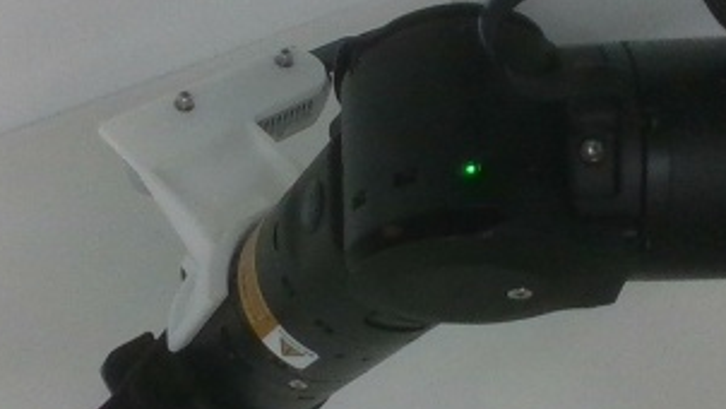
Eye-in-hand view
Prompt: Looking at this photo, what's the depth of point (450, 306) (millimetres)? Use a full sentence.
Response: The distance from the camera to point (450, 306) is 250 mm.

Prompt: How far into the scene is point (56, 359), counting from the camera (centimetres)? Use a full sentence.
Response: The depth of point (56, 359) is 63.3 cm.

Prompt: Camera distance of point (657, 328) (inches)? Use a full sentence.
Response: Point (657, 328) sits 28.3 in from the camera.

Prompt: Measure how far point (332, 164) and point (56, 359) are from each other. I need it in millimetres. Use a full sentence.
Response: Taking depth into account, point (332, 164) and point (56, 359) are 423 mm apart.

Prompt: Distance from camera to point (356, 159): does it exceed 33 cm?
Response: Nope

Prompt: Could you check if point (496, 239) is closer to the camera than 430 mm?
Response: Yep

